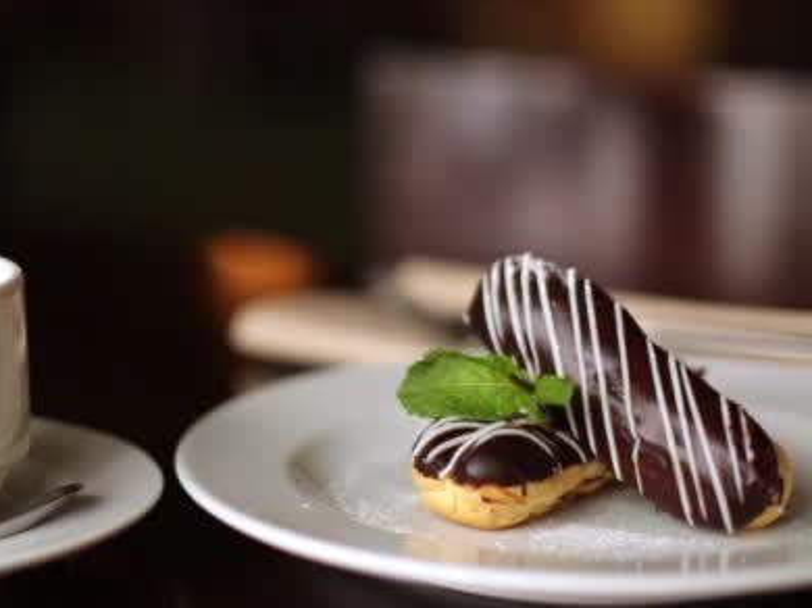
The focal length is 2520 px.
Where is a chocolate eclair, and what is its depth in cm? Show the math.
Location: (631, 396)
Endpoints: (486, 271), (773, 517)
Size in pixels = √((773 − 486)² + (517 − 271)²) = 378 px
Real size ≈ 9.6 cm
Distance from the camera = focal length × real size / size in pixels = 2520 × 9.6 / 378 = 64.0 cm
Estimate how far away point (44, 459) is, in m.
0.688
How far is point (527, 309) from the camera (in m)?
0.666
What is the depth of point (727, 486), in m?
0.616
